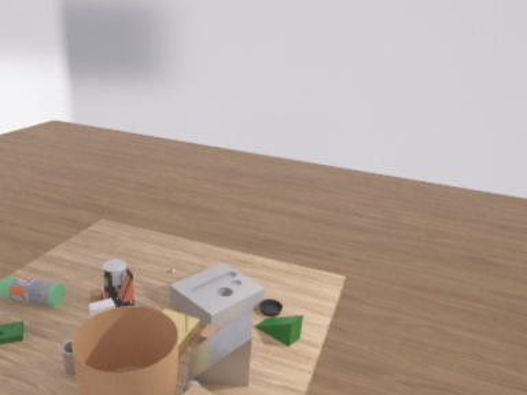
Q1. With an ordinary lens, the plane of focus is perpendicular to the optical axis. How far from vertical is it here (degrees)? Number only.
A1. 22

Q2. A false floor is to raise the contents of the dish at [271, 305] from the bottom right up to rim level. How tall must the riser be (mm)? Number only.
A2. 16

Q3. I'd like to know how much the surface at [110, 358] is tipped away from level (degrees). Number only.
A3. 84

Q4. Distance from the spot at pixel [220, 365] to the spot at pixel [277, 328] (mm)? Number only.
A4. 224

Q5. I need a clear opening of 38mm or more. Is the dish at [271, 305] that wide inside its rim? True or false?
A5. True.

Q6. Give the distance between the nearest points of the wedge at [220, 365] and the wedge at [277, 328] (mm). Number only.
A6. 93

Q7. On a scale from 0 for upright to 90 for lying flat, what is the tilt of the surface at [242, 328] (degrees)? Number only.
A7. 45

